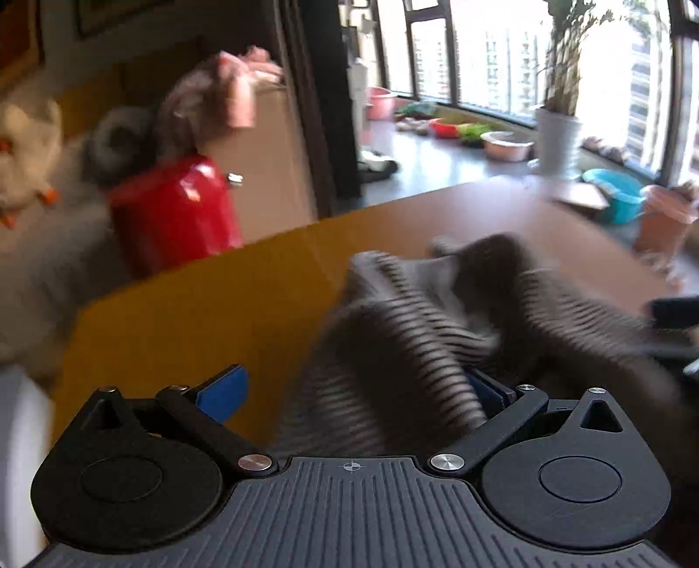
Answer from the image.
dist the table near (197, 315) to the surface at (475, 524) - 0.23 m
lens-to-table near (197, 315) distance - 0.23 m
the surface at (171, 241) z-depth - 0.50 m
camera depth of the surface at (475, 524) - 0.04 m
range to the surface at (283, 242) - 0.30 m
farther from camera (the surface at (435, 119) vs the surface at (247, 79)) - the surface at (435, 119)
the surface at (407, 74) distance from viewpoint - 2.95 m
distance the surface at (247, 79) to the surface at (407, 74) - 3.08 m
